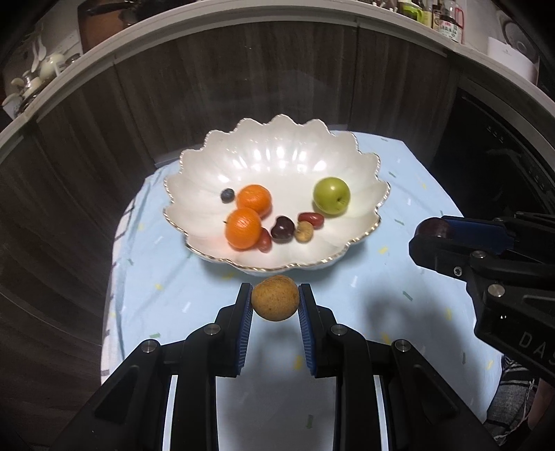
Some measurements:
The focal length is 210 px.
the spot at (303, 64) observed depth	38.7 cm
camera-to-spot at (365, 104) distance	49.1 cm
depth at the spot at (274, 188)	31.5 cm
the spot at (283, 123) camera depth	32.8 cm
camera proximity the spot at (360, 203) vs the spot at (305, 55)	the spot at (360, 203)
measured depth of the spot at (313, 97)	46.5 cm
